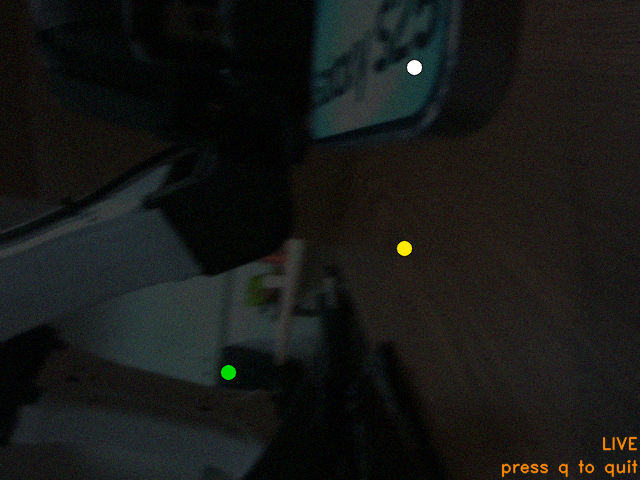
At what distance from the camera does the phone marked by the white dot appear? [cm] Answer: Close to 4.5 centimeters.
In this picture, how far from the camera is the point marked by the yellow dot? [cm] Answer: Depth: 54.9 centimeters.
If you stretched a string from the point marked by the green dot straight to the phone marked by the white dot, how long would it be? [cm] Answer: Straight line: 271.6 centimeters.
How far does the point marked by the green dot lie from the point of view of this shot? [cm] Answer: The camera is 258.2 centimeters from the point marked by the green dot.
